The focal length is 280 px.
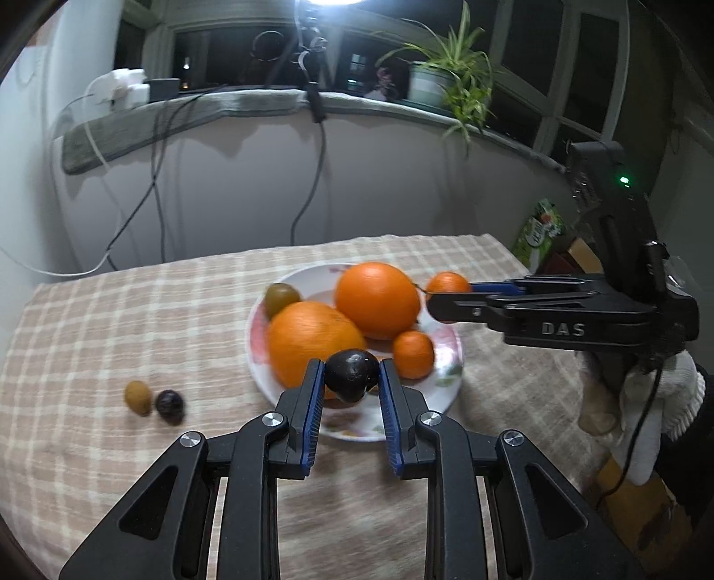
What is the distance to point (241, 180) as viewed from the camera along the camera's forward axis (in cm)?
40.1

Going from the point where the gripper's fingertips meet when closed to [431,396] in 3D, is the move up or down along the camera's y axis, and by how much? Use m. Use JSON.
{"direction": "down", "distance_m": 0.040}

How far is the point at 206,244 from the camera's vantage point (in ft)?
1.485

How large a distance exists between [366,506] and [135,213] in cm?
52.1

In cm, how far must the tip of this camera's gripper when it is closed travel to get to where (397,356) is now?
7.9

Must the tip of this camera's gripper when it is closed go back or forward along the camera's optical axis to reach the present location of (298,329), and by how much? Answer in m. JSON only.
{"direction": "forward", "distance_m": 0.032}

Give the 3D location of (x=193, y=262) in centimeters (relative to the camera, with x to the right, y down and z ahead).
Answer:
(-19.5, -4.2, 29.5)

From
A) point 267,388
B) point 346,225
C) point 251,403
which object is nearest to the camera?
point 267,388

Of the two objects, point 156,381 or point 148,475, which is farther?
point 156,381

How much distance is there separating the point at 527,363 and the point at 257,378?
273 mm

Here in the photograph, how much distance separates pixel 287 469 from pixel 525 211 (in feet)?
2.955

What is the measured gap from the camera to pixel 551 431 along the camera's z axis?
0.627ft

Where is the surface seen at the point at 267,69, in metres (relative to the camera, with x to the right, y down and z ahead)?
(-0.157, -0.422, 0.360)

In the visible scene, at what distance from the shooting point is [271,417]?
7.8 centimetres

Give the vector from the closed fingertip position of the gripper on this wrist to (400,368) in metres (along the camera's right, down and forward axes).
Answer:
(0.038, 0.020, 0.070)

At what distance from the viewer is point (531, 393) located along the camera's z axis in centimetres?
22.4

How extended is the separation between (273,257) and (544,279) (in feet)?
0.947

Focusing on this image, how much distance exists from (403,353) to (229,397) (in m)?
0.139

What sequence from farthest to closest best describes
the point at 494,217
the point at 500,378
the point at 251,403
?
1. the point at 494,217
2. the point at 500,378
3. the point at 251,403

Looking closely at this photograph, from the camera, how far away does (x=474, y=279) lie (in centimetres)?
36.0

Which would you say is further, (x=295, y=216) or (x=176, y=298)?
(x=295, y=216)

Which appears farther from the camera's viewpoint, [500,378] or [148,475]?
[500,378]

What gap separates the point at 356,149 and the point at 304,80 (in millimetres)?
157

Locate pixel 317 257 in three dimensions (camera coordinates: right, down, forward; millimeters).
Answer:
(-42, -49, 338)

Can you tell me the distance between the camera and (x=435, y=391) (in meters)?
0.194

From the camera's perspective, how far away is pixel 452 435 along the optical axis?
6.9cm

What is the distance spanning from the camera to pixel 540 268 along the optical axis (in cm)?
71.6
